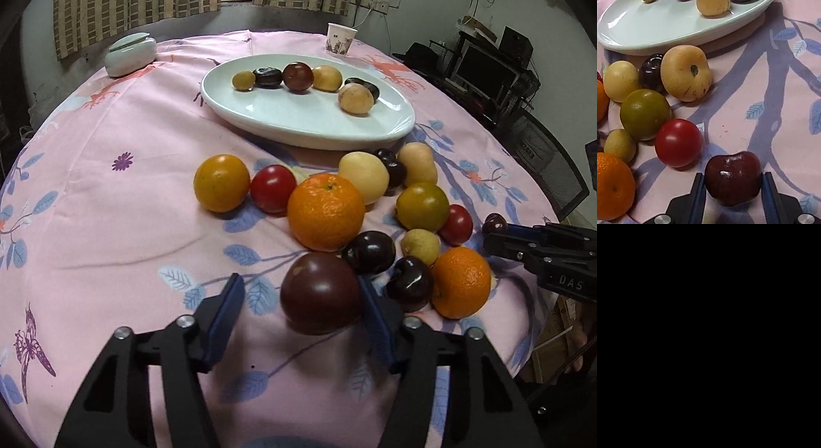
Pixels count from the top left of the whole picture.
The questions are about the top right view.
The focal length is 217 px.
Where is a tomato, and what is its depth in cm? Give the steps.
Pixel: (678, 143)
Opposite edges: (657, 133), (702, 155)
Size in the image = sqrt((702 - 657)^2 + (155 - 133)^2) = 50 px
Actual size: about 3.3 cm
Distance = focal length * actual size / size in the image = 217 * 3.3 / 50 = 14.3 cm
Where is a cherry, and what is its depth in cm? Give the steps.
Pixel: (733, 178)
Opposite edges: (729, 154), (738, 205)
Size in the image = sqrt((738 - 729)^2 + (205 - 154)^2) = 52 px
Actual size: about 2.9 cm
Distance = focal length * actual size / size in the image = 217 * 2.9 / 52 = 12.1 cm
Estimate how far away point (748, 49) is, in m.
0.206
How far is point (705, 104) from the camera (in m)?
0.174
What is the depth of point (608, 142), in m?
0.143
